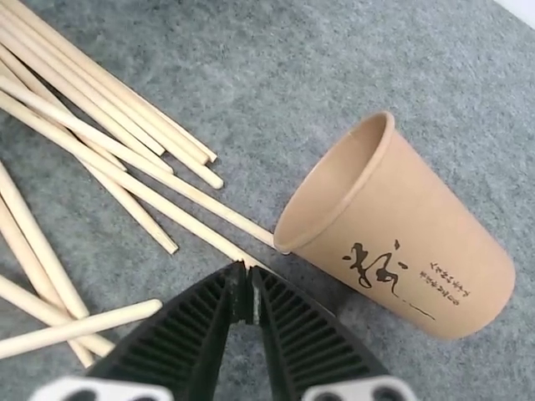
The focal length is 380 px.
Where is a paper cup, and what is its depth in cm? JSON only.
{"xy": [393, 241], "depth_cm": 12.3}
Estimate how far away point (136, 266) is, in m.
0.148
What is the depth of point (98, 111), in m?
0.149
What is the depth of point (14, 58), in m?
0.147
